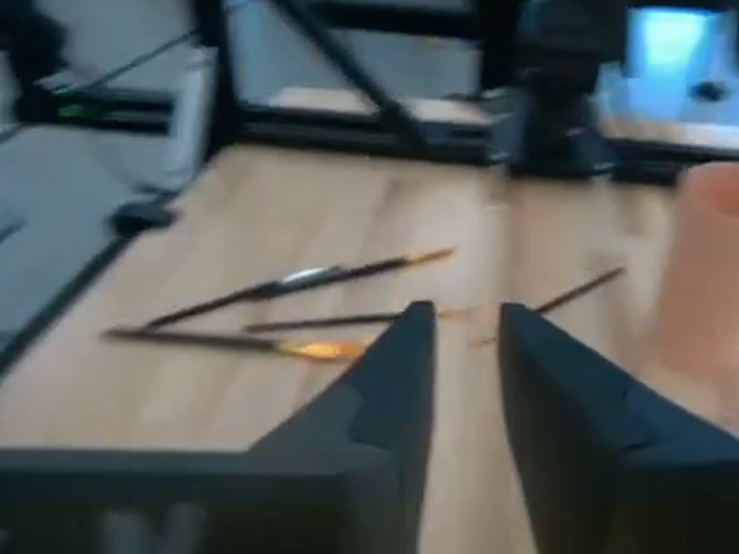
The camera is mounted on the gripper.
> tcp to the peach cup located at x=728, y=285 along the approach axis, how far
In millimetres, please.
229 mm
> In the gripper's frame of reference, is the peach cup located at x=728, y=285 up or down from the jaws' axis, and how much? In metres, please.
down by 0.089 m
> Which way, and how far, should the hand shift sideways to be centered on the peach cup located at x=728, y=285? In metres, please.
right by 0.176 m
